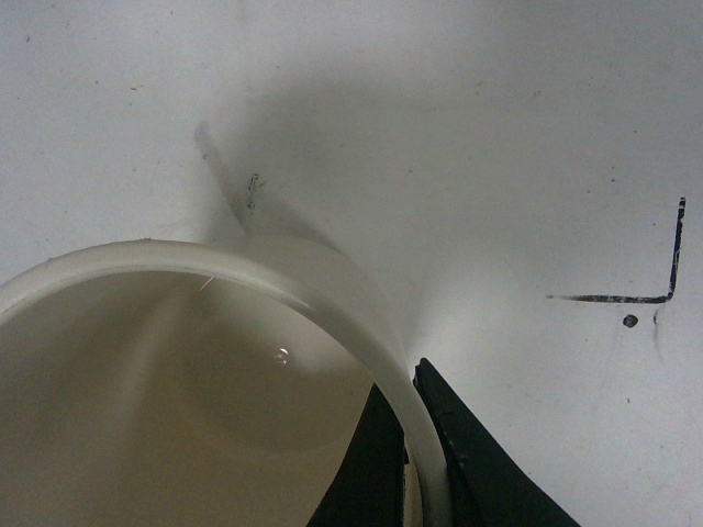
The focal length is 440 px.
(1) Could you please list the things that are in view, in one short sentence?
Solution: There is an off-white cup-like container, a pair of black gripper fingers, and a white surface with black marks and small specks.
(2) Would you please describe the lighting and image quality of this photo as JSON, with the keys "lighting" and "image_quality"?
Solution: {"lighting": "dim and uneven, with soft shadows", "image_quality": "somewhat grainy, with muted colours"}
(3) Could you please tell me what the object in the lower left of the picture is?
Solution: It is a round, off-white container with a smooth rim, which looks like a cup or bowl.
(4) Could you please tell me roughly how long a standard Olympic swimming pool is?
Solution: A standard Olympic swimming pool is 50 metres long.
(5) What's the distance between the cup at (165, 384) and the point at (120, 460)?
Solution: 28 mm
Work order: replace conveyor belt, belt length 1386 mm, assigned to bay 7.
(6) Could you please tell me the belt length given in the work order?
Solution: 1386 mm
